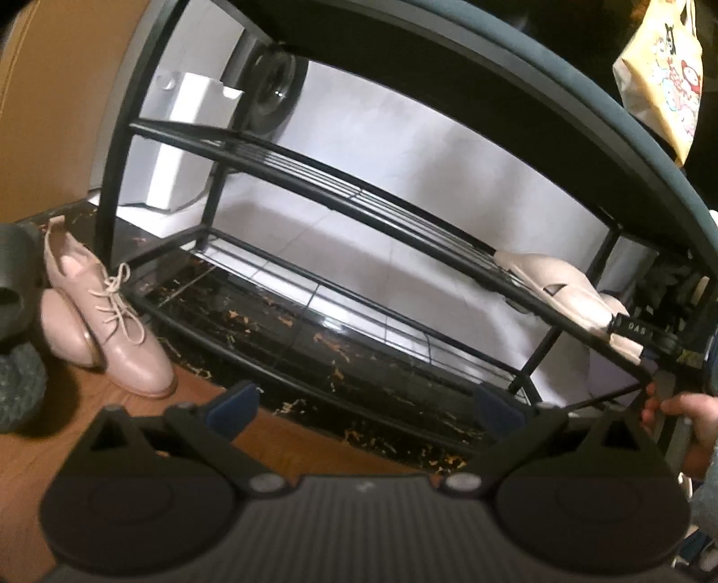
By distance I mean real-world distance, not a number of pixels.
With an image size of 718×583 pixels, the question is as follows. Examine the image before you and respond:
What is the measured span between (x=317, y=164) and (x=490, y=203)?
50.95 inches

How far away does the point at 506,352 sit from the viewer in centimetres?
89.8

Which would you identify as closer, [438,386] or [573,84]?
[573,84]

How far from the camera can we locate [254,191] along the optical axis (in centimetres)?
119.5

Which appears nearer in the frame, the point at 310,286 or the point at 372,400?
the point at 372,400

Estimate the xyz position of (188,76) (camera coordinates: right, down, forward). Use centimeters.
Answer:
(-38.2, -49.8, 51.8)

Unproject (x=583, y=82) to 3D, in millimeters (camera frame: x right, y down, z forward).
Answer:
(201, -204, 202)

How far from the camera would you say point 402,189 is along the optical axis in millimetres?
1594

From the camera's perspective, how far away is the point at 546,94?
0.716ft

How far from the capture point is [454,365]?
0.691m

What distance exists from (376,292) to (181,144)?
644 mm

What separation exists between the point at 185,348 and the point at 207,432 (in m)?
0.375

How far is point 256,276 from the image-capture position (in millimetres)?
647

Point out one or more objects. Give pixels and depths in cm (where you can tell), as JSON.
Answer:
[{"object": "slippers", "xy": [557, 283], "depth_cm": 37.0}, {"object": "cartoon-print bag", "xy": [664, 76]}, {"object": "dark slipper", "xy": [14, 278]}, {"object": "black wire shoe rack", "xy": [341, 193]}, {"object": "white bin", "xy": [179, 169], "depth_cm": 64.1}]

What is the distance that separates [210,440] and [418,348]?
2.072 feet

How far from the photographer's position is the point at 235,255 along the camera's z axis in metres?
0.681

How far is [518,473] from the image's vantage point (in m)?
0.057

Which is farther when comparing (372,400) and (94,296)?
(372,400)
